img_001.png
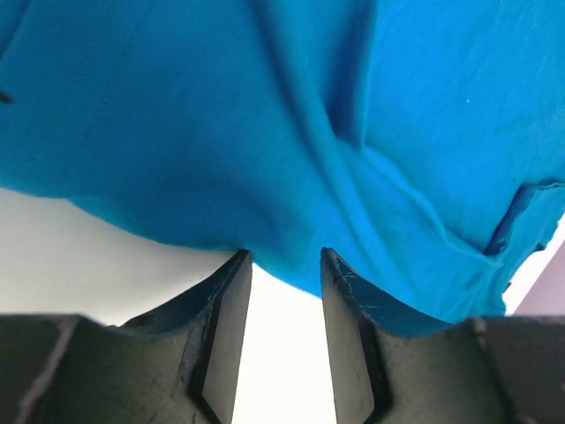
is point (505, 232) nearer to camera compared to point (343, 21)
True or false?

false

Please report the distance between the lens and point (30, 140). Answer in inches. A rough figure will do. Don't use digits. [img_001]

three inches

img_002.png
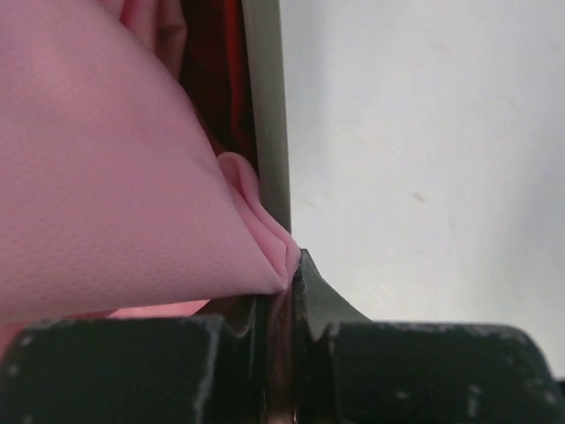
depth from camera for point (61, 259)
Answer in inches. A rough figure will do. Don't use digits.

three inches

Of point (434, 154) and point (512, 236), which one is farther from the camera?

point (512, 236)

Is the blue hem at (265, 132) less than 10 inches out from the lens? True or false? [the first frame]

true

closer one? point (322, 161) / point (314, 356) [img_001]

point (322, 161)

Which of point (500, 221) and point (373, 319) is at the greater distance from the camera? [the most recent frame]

point (373, 319)

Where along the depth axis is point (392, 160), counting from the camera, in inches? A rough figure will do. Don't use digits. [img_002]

eight inches

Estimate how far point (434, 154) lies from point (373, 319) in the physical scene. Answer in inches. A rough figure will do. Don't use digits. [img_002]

six inches

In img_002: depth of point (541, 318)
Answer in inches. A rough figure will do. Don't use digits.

twelve inches

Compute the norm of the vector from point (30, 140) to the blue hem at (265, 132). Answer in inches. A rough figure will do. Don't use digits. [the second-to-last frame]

three inches

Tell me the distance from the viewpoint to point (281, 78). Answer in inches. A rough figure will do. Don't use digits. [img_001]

four inches

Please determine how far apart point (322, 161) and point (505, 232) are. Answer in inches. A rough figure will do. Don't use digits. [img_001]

eleven inches

